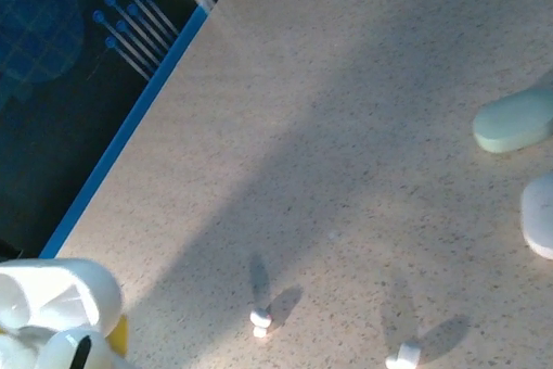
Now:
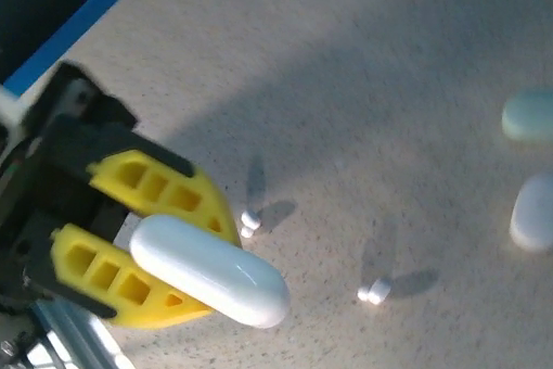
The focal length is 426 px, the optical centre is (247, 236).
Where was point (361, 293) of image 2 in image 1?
[390, 364]
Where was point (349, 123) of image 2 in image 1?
[331, 193]
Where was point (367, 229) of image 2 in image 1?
[378, 292]
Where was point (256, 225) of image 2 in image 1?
[267, 321]
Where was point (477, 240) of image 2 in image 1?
[498, 267]
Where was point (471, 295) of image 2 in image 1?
[514, 331]
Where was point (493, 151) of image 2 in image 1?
[481, 171]
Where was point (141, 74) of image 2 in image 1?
[143, 213]
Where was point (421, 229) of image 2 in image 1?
[434, 274]
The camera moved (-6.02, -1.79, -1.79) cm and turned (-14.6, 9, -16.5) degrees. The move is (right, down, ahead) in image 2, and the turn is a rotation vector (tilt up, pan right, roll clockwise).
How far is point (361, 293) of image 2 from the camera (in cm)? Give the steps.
In image 1: (390, 364)
Lens distortion: small
Without the rotation = (390, 364) rotated by (14.6, -9, 16.5) degrees = (291, 274)
Shift in x = 291 - 361 = -70 px
Pixels from centre = 291 - 247 = 44 px
Depth = (focal length * move right - pixels from centre * move ahead) / shift = (426 * (-6.02) - 44 * (-1.79)) / (-70) = (-2564.52 - (-78.76)) / (-70) = -2485.76 / (-70) = 35.5 cm
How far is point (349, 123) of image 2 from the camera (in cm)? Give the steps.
In image 1: (331, 193)
Lens distortion: small
Without the rotation = (331, 193) rotated by (14.6, -9, 16.5) degrees = (291, 99)
Shift in x = 291 - 349 = -58 px
Pixels from centre = 291 - 247 = 44 px
Depth = (focal length * move right - pixels from centre * move ahead) / shift = (426 * (-6.02) - 44 * (-1.79)) / (-58) = (-2564.52 - (-78.76)) / (-58) = -2485.76 / (-58) = 42.9 cm
